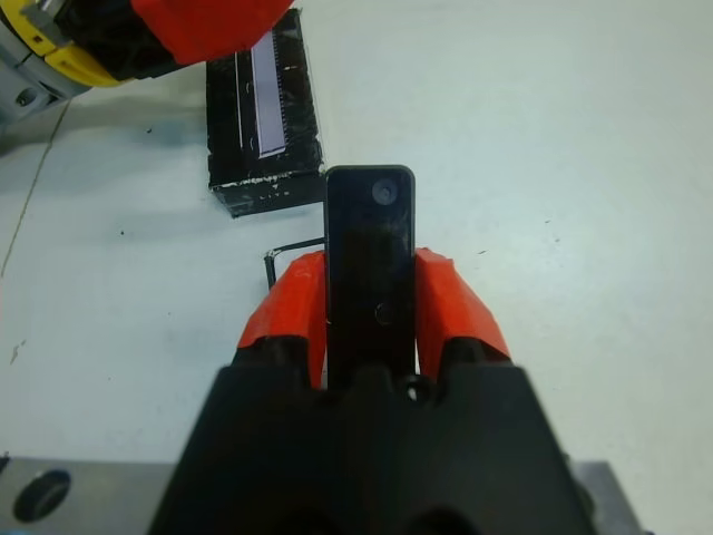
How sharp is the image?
Slightly soft, blurry up close
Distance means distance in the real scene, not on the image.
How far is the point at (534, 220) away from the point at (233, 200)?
14.6 centimetres
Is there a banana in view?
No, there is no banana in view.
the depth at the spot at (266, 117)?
16.0 centimetres
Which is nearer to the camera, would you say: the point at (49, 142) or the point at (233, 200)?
The point at (233, 200)
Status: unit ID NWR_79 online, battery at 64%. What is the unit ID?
The unit ID is NWR_79.
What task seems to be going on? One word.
Grasping
